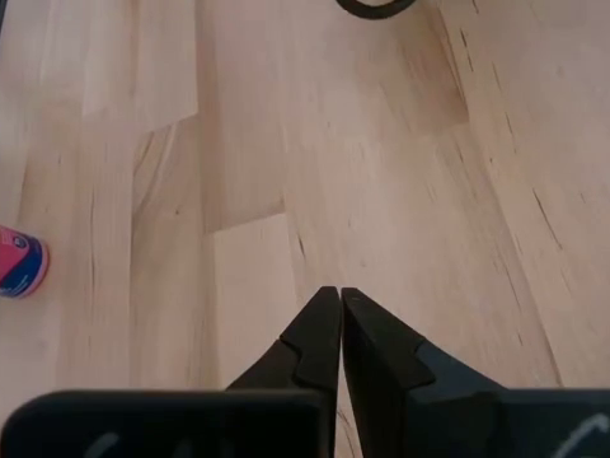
Question: How far does the spot at <473, 46> lie from the point of view of this shot? Round it.
Answer: About 20 centimetres.

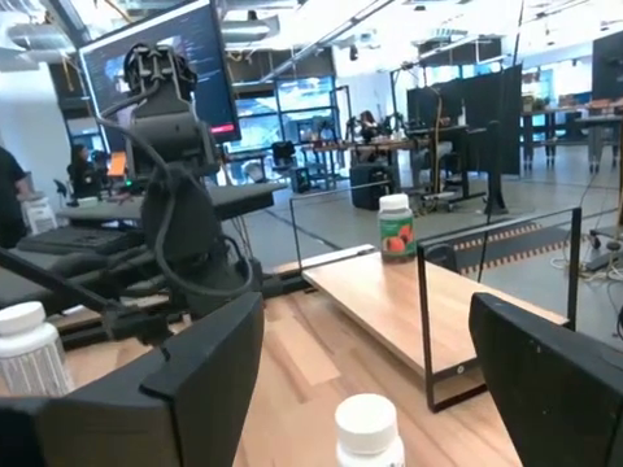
Question: How far does the spot at <467, 91> lie from the point of view of this shot? Round it.
Answer: About 401 centimetres.

